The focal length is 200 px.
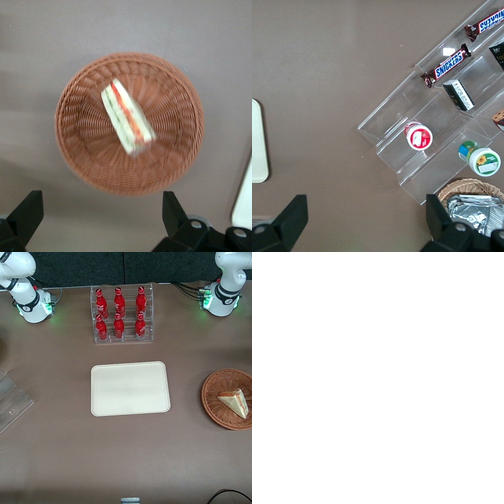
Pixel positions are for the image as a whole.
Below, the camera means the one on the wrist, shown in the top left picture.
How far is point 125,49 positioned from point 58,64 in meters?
0.143

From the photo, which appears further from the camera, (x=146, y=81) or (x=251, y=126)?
(x=251, y=126)

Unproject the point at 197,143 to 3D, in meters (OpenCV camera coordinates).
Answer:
(0.139, 0.034, 0.403)

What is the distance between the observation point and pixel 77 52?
0.414 m

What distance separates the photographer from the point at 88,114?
0.435 metres

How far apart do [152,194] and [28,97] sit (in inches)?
14.43

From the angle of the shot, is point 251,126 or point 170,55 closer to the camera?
point 170,55

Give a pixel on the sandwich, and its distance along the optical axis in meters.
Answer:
(127,116), 0.346 meters

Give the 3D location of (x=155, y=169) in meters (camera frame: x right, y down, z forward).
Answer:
(0.064, 0.098, 0.454)

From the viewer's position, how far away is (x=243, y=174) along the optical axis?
484 mm

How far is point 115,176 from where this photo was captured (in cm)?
46.0

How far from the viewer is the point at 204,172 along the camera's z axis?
48.4cm

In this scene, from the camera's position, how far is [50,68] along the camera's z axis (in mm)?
423

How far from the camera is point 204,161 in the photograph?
0.476 metres

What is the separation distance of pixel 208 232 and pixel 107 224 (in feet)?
1.571

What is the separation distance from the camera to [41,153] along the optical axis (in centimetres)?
47.2

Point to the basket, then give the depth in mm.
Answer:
[76, 136], 443 mm

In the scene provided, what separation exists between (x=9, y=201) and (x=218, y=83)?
0.572 m

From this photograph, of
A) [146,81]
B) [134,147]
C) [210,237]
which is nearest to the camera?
[210,237]
